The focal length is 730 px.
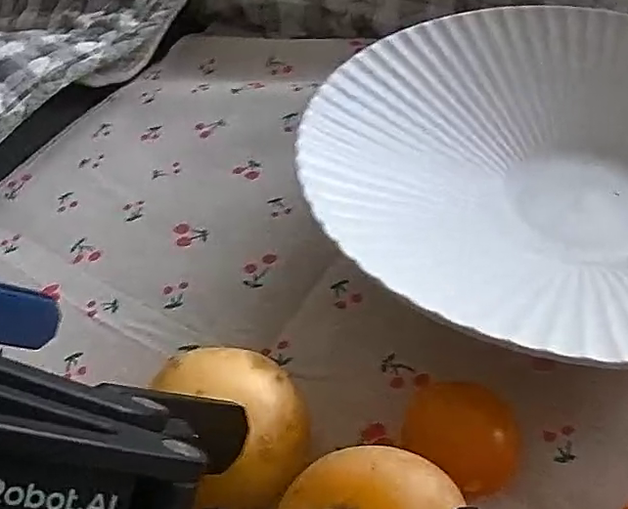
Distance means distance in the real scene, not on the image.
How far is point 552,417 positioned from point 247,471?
95 mm

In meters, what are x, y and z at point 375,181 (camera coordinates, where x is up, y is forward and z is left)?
(0.027, 0.262, -0.022)

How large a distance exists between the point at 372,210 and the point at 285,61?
0.178 meters

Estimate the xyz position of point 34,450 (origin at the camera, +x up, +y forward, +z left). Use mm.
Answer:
(-27, 95, 40)

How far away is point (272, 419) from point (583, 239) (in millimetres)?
136

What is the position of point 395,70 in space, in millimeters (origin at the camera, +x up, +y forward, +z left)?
(79, 304, -34)

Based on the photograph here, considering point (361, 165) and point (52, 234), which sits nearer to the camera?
point (361, 165)

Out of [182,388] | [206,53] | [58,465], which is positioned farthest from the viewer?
[206,53]

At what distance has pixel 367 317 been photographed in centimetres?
25.3

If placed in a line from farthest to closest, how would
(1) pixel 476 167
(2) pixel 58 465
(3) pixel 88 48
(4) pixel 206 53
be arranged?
(4) pixel 206 53, (3) pixel 88 48, (1) pixel 476 167, (2) pixel 58 465

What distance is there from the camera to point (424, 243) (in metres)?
0.240

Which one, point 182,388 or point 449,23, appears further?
point 449,23

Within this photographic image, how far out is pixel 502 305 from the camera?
0.209 metres

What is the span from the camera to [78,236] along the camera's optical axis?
1.027 ft

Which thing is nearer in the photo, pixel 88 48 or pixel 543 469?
pixel 543 469

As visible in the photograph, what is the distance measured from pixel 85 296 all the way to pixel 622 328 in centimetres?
20.2

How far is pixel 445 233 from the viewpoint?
252 millimetres

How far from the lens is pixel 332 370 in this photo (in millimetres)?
239

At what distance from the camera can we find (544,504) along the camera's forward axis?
192 mm

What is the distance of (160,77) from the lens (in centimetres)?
40.9

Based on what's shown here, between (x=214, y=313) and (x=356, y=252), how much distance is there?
2.89 inches

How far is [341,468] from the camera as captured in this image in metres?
0.169

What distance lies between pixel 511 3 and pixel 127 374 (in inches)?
10.09
